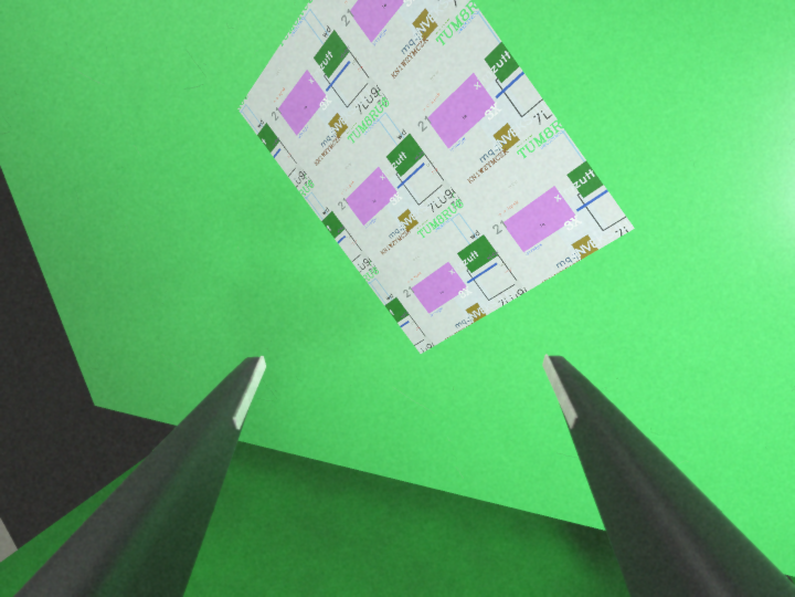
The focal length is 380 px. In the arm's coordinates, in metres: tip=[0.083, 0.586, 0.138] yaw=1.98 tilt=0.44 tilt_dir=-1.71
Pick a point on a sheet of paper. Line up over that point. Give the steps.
Sheet of paper: pixel (428, 158)
Going straight down, the gripper lands at: (505, 232)
Error right in the image: about -0.066 m
Error up in the image: about 0.056 m
Image right, in the arm's axes = (cos(yaw), sin(yaw)) = (cos(1.98), sin(1.98)) = (-0.398, 0.917)
Image up, in the arm's axes = (-sin(yaw), cos(yaw)) = (-0.917, -0.398)
Move = error right * image right + error up * image up = -0.066 * (-0.398, 0.917) + 0.056 * (-0.917, -0.398) = (-0.025, -0.083) m
New position = tip + move = (0.083, 0.586) + (-0.025, -0.083) = (0.058, 0.503) m
Distance to move = sqrt((-0.025)^2 + (-0.083)^2) = 0.087 m
Lined up before moving (within 0.02 m)? 0.087 >= 0.02, so no
